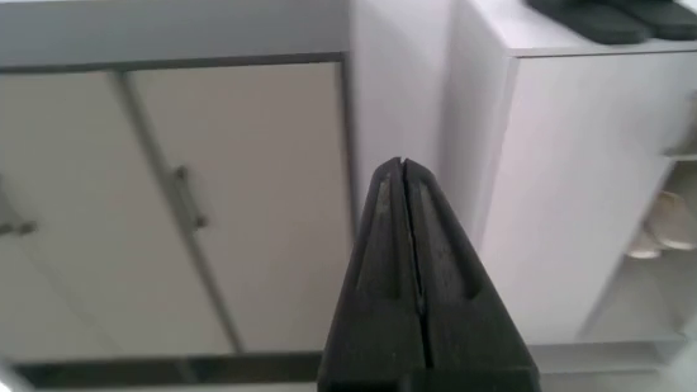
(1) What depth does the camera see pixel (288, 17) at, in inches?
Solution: 19.9 inches
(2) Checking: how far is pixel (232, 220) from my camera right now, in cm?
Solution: 56.4 centimeters
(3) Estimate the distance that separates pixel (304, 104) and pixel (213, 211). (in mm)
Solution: 203 millimeters
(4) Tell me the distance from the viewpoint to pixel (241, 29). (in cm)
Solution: 47.6 centimeters
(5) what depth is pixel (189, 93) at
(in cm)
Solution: 44.5 centimeters
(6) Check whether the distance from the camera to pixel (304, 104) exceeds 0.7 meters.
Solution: no
